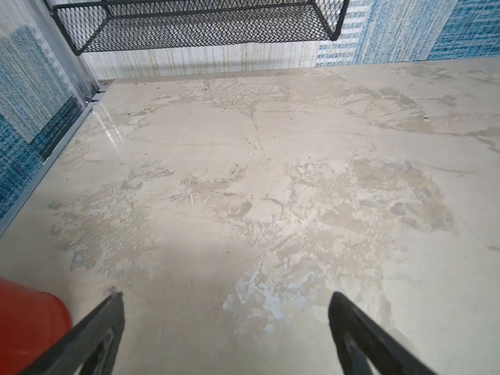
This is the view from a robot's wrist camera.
### Report fingertip-to-rack @ (117, 25) range.
[A] 14.9 inches
[B] 30.9 inches
[A]

